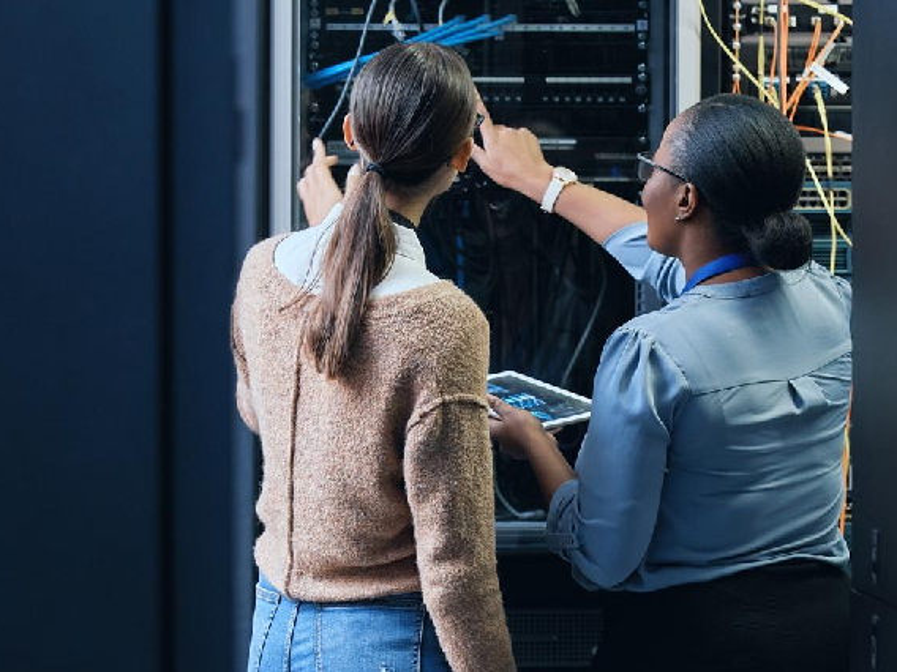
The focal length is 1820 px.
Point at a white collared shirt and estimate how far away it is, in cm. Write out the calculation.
Position in the image: (316, 245)
Edges: (273, 251), (439, 280)
Apparent size = sqrt((439 - 273)^2 + (280 - 251)^2) = 169 px
Real size: about 21.5 cm
Depth = focal length * real size / apparent size = 1820 * 21.5 / 169 = 231.5 cm
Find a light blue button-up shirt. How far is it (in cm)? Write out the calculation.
Position in the image: (713, 428)
Edges: (632, 590), (806, 267)
Apparent size = sqrt((806 - 632)^2 + (590 - 267)^2) = 367 px
Real size: about 51.1 cm
Depth = focal length * real size / apparent size = 1820 * 51.1 / 367 = 253.4 cm
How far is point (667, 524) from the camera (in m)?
2.554
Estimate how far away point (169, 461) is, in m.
1.975
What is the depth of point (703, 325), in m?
2.515
